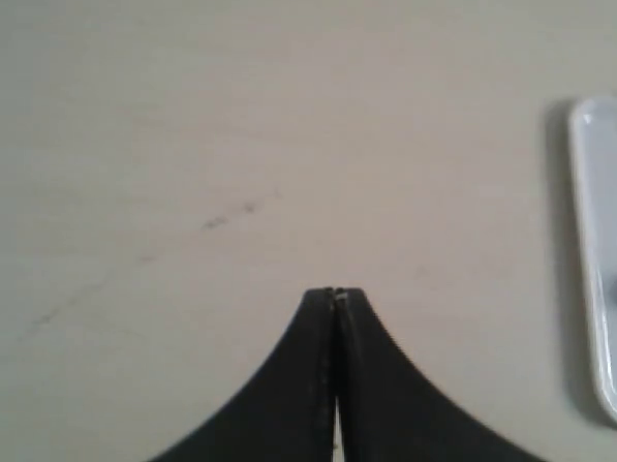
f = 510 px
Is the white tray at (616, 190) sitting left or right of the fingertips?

right

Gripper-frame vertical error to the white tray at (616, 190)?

Down: 7.5 cm

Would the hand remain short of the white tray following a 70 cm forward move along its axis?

Nope

